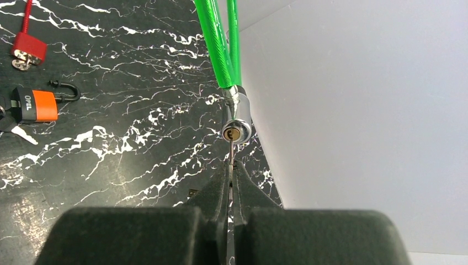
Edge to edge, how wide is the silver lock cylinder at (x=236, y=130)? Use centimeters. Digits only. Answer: 1.9
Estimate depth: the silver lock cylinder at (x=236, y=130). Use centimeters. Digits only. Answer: 16.2
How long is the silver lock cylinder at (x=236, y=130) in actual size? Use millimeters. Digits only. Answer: 41
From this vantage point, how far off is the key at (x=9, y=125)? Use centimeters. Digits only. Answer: 30.5
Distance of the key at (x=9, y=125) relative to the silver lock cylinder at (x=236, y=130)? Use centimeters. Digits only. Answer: 32.4
